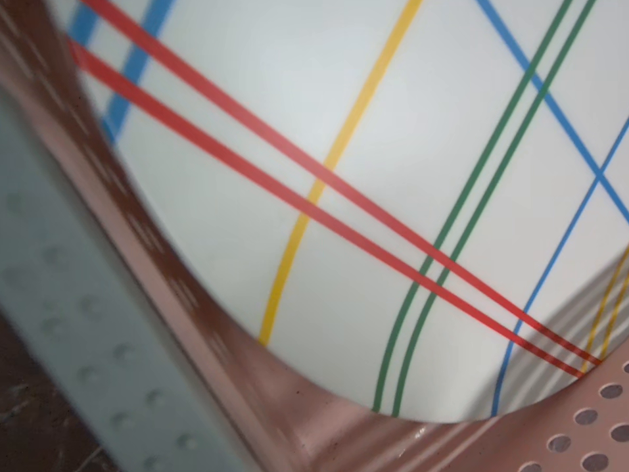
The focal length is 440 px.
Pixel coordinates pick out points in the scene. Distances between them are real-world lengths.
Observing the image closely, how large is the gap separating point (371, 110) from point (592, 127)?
0.262 feet

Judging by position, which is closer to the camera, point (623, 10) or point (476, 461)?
point (623, 10)

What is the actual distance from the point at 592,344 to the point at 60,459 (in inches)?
7.22

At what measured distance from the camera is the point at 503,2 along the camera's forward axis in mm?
109

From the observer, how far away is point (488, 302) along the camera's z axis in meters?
0.135

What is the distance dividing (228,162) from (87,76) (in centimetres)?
2.5

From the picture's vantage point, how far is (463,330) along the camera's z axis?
13.4cm

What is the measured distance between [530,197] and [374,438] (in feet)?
0.298

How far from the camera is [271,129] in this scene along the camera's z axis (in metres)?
0.098

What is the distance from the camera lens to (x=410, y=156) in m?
0.111

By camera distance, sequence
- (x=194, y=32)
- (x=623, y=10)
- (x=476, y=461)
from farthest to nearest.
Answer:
1. (x=476, y=461)
2. (x=623, y=10)
3. (x=194, y=32)

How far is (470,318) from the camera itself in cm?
13.4

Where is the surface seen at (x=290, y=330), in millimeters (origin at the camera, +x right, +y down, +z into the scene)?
(-5, 22, 110)

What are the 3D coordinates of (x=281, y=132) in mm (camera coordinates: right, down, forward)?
(-6, -19, 99)

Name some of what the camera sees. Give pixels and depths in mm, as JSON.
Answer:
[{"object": "grey dimpled strip", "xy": [76, 325], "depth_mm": 58}]

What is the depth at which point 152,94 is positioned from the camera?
88 millimetres

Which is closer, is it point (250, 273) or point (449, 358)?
point (250, 273)

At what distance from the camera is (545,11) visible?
114 mm
